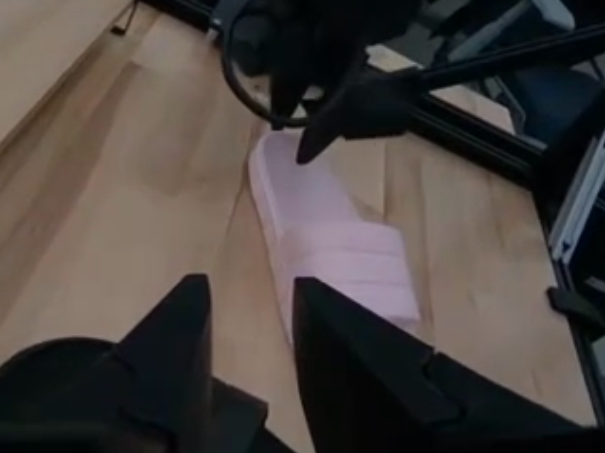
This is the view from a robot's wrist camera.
viewer distance to pixel x=266, y=397 = 395 millimeters.
viewer distance to pixel x=581, y=21 = 2112 millimeters.
viewer distance to pixel x=342, y=163 = 617 millimeters.
viewer distance to pixel x=376, y=156 = 657 millimeters.
viewer distance to pixel x=152, y=323 = 83 millimeters.
viewer distance to pixel x=131, y=88 = 537 millimeters.
pixel x=165, y=182 camera range = 476 millimeters.
